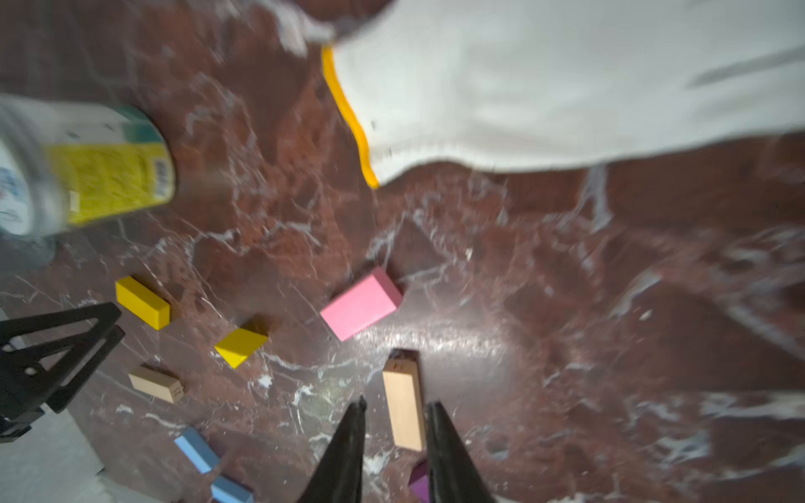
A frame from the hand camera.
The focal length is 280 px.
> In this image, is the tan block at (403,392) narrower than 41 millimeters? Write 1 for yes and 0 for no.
1
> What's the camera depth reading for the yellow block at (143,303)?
302 millimeters
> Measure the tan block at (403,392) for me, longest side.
78 millimeters
